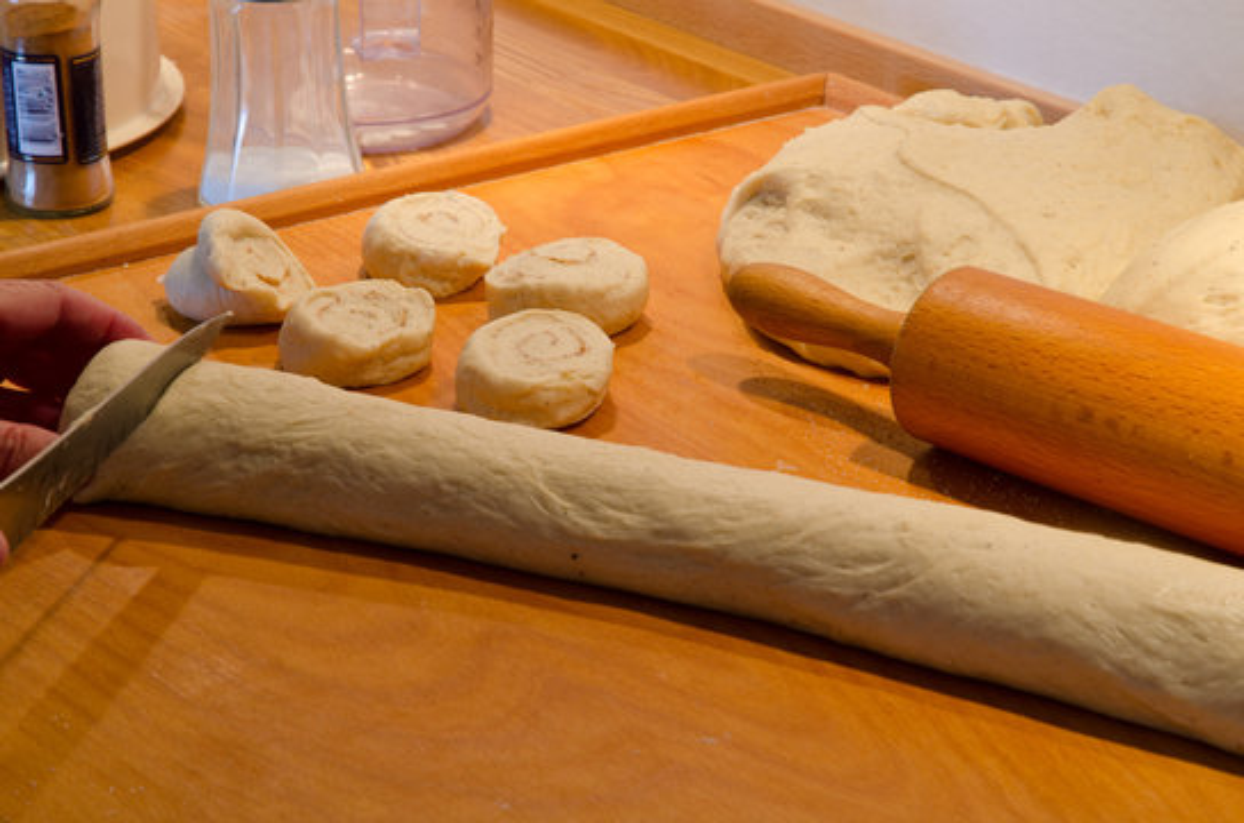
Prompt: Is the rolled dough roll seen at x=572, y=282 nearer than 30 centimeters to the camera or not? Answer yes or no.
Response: no

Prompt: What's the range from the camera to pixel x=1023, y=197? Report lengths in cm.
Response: about 84.8 centimeters

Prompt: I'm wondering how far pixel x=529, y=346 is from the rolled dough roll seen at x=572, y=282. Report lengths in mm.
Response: about 46 millimeters

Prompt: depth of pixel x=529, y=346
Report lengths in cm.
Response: about 76.5 centimeters

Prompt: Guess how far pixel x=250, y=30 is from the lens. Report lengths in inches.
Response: about 36.1 inches

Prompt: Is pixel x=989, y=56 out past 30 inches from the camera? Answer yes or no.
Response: yes

